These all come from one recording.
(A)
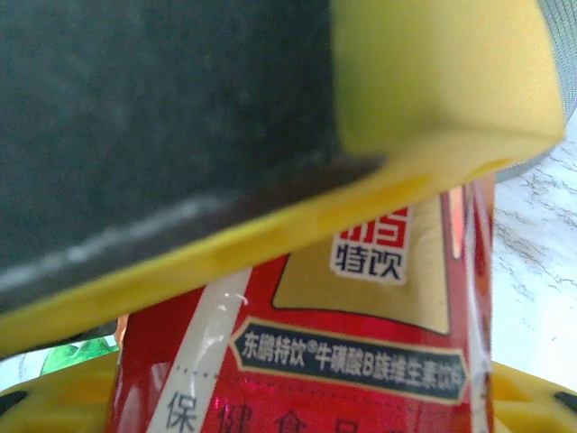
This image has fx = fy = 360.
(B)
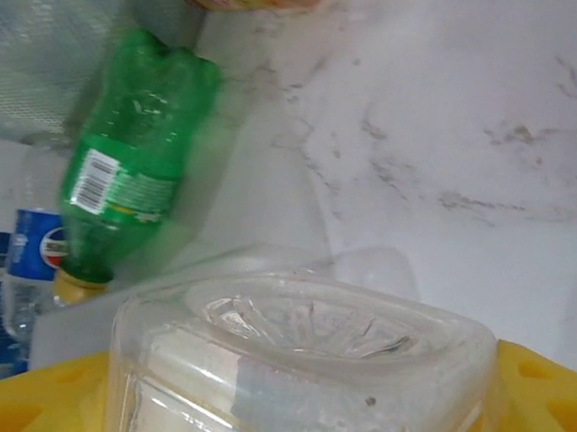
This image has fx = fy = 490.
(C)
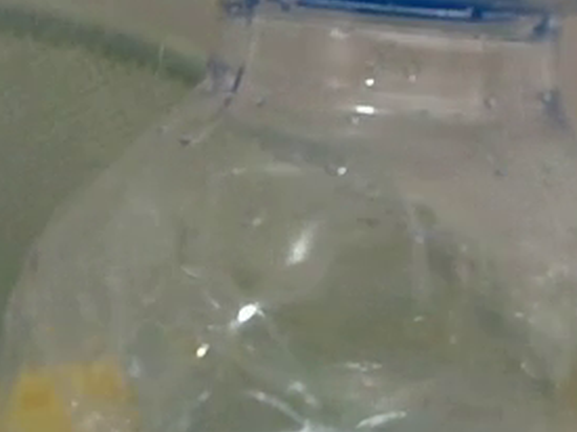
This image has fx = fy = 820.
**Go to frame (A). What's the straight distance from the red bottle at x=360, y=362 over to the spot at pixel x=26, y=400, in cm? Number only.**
5.7

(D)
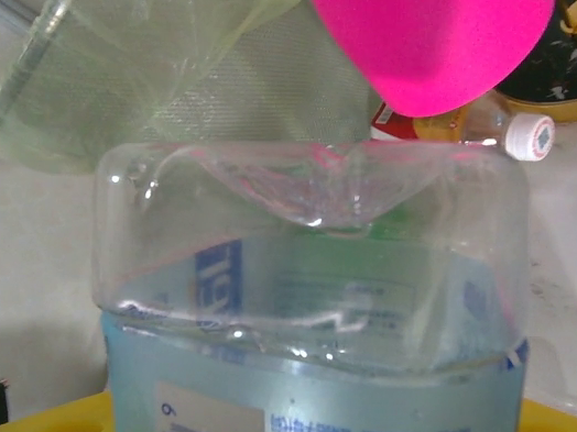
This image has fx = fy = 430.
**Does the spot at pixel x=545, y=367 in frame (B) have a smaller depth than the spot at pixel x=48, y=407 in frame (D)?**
Yes

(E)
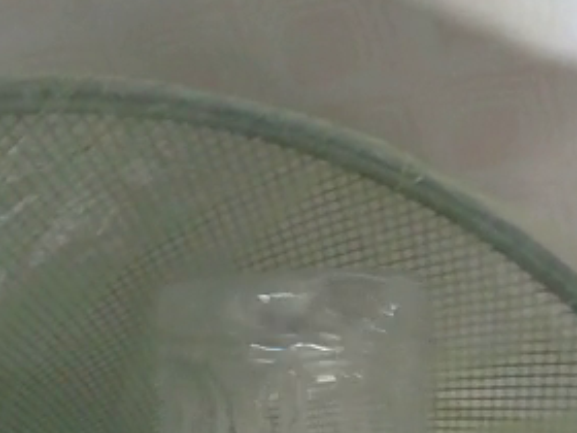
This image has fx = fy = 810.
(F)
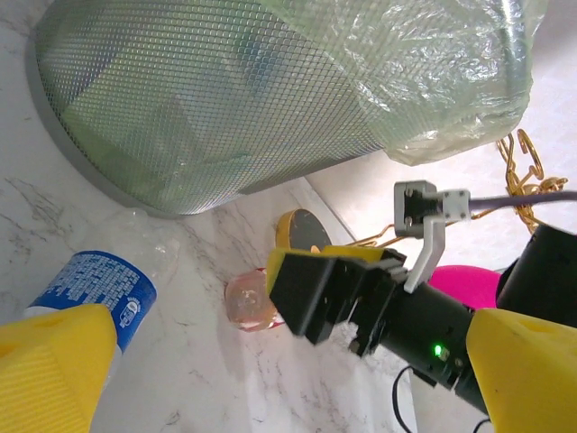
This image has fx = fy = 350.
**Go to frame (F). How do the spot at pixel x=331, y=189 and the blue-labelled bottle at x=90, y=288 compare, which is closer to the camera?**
blue-labelled bottle at x=90, y=288

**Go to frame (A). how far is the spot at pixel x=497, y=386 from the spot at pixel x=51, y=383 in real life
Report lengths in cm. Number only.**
8.3

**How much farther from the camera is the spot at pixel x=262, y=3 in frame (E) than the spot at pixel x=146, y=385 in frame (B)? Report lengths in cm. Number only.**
15.1

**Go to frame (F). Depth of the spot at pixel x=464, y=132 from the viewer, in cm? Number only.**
21.1

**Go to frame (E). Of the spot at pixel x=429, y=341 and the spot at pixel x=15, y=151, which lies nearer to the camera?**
spot at pixel x=15, y=151

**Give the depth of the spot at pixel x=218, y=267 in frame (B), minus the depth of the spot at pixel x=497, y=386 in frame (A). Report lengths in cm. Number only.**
19.4

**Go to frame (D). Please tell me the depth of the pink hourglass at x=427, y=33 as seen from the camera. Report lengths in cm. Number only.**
16.2

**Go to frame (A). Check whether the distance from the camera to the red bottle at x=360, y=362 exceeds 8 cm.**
No

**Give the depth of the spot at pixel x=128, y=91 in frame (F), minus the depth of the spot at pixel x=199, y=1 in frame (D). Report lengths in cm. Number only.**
-4.5

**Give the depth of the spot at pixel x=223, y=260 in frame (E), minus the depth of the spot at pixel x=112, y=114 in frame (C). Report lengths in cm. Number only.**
-3.2

